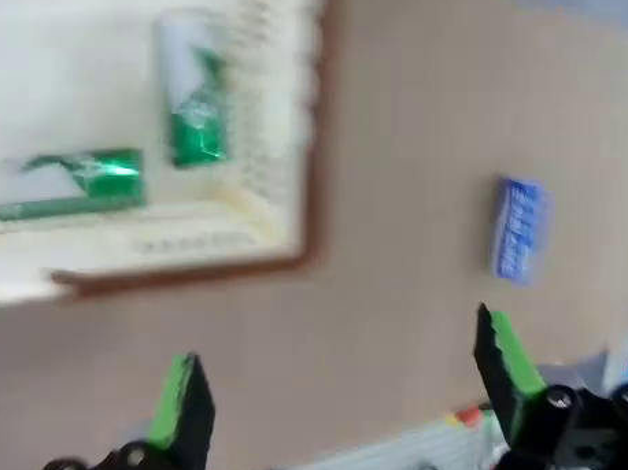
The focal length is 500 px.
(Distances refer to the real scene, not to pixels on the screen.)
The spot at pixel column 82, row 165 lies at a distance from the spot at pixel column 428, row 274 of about 15.8 inches.
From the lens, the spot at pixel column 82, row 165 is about 14.5 inches away.
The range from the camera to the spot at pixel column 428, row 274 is 23.0 inches.
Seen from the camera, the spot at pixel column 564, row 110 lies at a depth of 24.3 inches.
